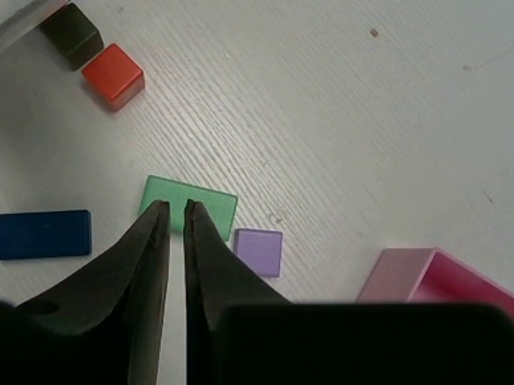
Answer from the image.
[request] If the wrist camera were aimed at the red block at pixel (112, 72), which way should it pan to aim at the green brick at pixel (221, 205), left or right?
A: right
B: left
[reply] A
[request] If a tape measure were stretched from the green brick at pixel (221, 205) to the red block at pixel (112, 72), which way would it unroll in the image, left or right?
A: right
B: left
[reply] B
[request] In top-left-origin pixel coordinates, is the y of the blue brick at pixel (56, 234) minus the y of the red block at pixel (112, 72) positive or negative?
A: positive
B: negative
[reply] A
